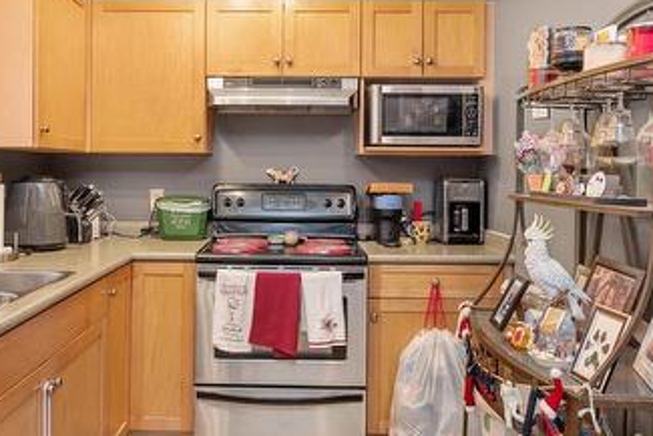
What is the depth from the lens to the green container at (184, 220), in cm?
306.4
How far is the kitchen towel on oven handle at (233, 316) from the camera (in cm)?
255.3
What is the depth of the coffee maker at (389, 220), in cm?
299.0
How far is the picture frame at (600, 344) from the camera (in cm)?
138.2
